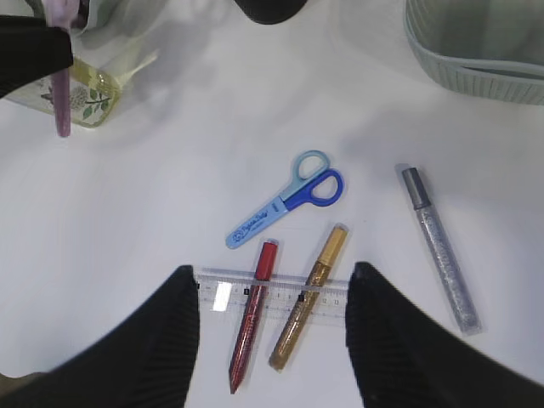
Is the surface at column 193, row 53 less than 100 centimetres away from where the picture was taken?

Yes.

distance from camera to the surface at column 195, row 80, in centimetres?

44.1 centimetres.

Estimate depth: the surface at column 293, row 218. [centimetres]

37.5 centimetres.

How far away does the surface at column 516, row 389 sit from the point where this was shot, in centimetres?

6.3 centimetres.

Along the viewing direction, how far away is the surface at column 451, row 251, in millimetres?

319 millimetres.

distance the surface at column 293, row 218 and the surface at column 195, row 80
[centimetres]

18.6 centimetres.

